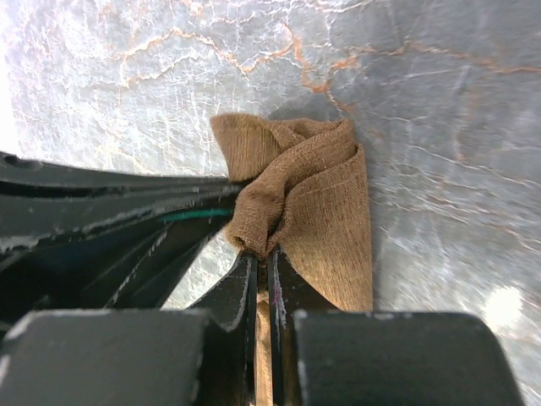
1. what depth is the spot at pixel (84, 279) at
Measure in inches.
approximately 4.4 inches
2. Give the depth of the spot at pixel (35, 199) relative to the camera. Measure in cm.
approximately 9.1 centimetres
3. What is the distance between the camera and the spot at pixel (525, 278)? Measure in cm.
approximately 12.6 centimetres
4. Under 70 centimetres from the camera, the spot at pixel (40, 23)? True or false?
true
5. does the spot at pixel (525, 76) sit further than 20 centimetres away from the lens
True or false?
false
